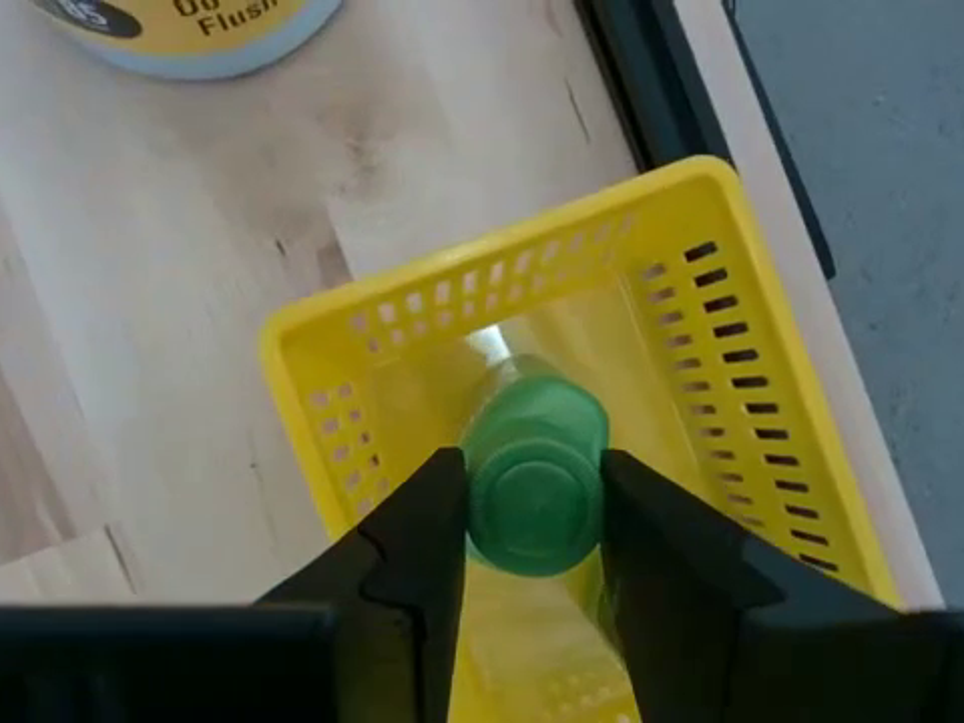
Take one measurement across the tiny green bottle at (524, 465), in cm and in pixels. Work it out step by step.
Actual span: about 2.0 cm
Endpoints: (466, 465), (601, 465)
Span in the image = 601 - 466 = 135 px
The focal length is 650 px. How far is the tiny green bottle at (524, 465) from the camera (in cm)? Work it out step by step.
Depth = focal length * actual span / span in the image = 650 * 2.0 / 135 = 9.6 cm
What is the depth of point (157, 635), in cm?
3.5
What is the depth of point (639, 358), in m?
0.199
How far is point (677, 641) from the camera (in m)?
0.072
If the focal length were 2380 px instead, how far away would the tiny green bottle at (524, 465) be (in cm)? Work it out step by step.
Depth = focal length * actual span / span in the image = 2380 * 2.0 / 135 = 35.3 cm
